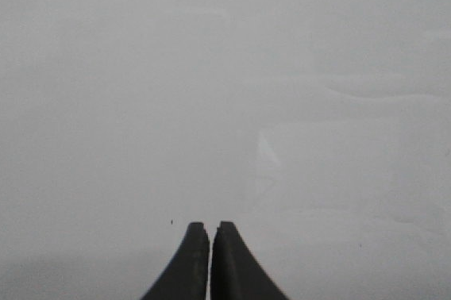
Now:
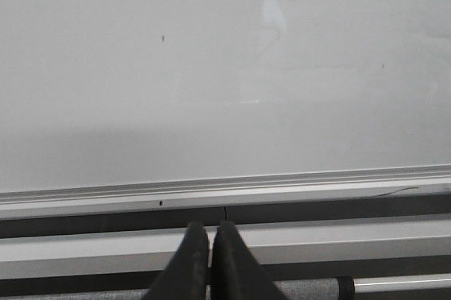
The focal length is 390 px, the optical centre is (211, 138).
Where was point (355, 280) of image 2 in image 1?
out of view
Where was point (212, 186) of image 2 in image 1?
out of view
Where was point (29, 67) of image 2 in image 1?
[48, 246]
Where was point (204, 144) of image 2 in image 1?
out of view
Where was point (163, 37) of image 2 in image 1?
[167, 221]
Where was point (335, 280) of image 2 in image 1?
out of view
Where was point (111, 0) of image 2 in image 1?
[126, 192]
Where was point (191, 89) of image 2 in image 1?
hidden
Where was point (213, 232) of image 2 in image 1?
on the gripper
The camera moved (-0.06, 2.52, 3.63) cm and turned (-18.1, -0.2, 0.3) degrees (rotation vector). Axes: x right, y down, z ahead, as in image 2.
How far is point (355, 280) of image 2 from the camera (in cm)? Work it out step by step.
Same point in image 1: out of view, so can't triangulate
Depth ≈ 30.1 cm
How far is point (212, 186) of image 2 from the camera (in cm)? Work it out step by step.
Same point in image 1: out of view, so can't triangulate
Depth ≈ 24.5 cm
